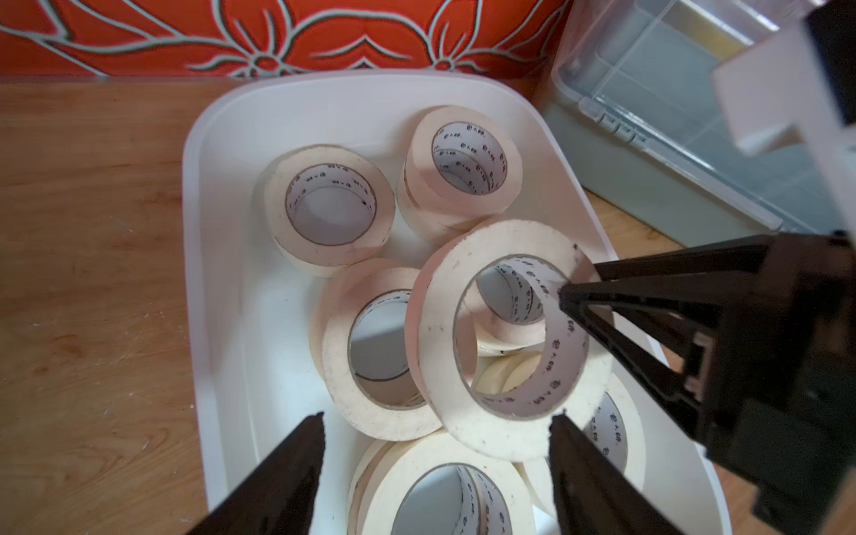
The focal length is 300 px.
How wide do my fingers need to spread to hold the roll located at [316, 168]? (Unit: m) 0.114 meters
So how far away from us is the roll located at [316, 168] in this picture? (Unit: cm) 28.8 centimeters
